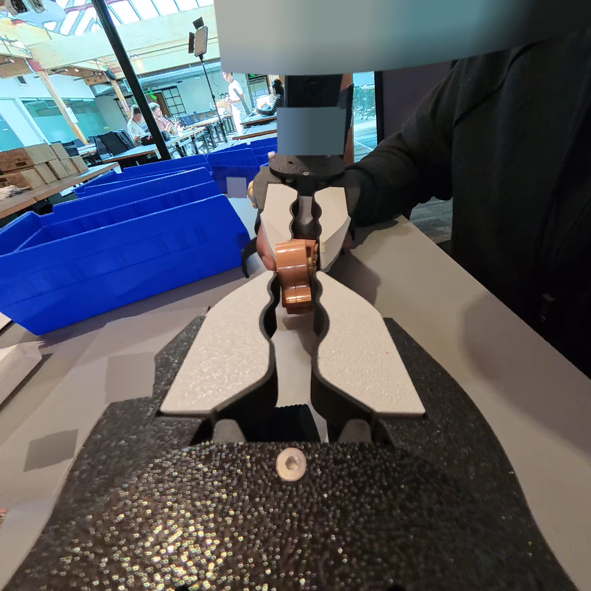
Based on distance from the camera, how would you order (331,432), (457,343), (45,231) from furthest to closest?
(45,231)
(457,343)
(331,432)

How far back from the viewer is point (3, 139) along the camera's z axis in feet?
15.115

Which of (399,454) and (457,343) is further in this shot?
(457,343)

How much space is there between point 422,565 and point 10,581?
6.5cm

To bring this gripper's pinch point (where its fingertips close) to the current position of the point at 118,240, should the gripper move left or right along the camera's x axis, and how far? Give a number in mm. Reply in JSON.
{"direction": "left", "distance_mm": 190}

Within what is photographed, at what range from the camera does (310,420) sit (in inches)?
6.76

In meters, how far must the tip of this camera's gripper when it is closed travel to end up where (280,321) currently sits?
0.118

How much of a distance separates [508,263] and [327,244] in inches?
7.35

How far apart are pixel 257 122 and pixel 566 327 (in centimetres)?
472.9

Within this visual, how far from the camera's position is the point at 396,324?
0.091 metres

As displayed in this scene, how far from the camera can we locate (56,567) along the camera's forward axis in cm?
3.8

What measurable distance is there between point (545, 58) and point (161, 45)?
7.100 metres

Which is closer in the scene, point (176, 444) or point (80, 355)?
point (176, 444)

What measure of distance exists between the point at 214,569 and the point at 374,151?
1.547ft

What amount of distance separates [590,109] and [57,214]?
0.613 metres

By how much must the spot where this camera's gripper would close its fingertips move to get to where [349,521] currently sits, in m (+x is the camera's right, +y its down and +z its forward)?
(0.010, 0.049, -0.101)

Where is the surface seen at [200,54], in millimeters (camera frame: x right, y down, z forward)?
(-1137, -2878, 2959)

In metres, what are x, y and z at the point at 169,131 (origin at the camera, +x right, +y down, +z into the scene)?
(-2.207, -2.883, 4.353)

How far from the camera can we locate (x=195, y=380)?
7.0cm

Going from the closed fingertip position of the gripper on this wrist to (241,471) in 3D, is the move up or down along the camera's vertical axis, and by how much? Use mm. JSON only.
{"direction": "down", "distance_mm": 45}

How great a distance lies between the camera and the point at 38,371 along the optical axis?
0.835 feet

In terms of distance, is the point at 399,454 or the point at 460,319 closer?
the point at 399,454

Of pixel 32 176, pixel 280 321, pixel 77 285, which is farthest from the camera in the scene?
pixel 32 176

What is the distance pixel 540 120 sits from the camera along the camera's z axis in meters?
0.194

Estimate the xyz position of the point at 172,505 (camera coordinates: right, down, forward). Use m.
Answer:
(-0.022, 0.037, 0.044)

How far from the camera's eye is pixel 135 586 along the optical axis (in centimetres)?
3.6

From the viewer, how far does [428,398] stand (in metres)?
0.066
